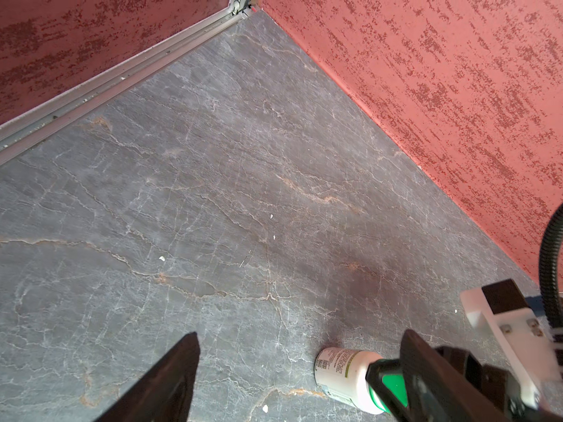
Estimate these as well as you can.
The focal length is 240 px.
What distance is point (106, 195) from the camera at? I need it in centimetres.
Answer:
about 26.8 cm
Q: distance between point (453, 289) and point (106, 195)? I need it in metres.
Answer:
about 0.613 m
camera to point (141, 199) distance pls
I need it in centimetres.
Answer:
about 28.1 cm
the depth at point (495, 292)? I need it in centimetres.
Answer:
about 19.4 cm
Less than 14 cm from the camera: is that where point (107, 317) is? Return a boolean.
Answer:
false
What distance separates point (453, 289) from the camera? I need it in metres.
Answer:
about 0.478 m
